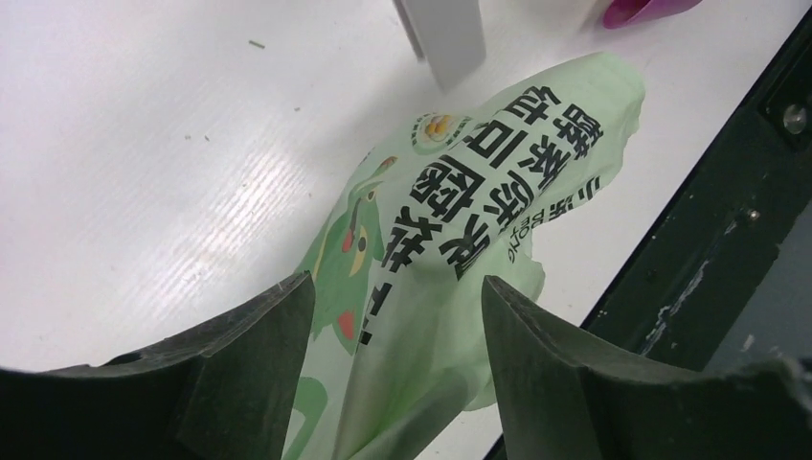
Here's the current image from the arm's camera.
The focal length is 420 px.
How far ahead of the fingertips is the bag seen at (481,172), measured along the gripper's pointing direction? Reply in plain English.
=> Counting only the direction the gripper points, the bag seen at (481,172) is ahead of the jaw tips by 3.3cm.
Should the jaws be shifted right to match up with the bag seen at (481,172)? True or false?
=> True
